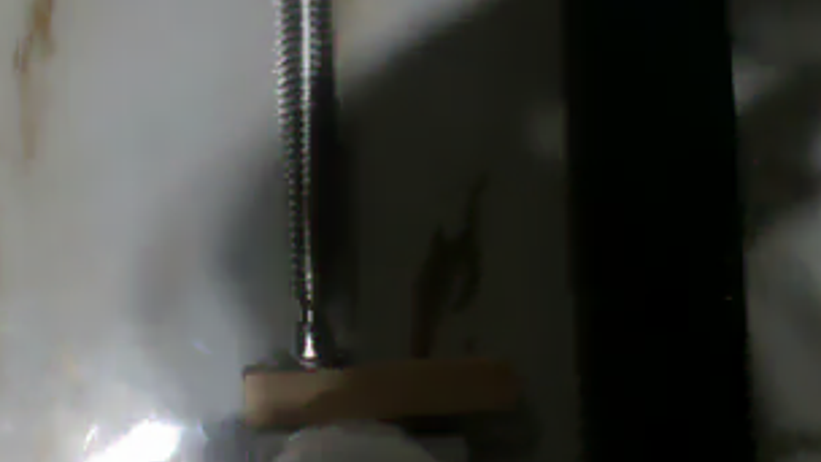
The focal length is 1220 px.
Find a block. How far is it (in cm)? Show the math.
Position in the image: (379, 393)
Endpoints: (245, 400), (523, 383)
Size in pixels = √((523 − 245)² + (400 − 383)²) = 279 px
Actual size ≈ 7.7 cm
Depth = focal length × actual size / size in pixels = 1220 × 7.7 / 279 = 33.7 cm
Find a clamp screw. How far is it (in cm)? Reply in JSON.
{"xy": [311, 85], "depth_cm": 35.4}
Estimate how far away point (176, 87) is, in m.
0.353
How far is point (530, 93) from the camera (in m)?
0.357
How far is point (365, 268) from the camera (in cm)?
35.4
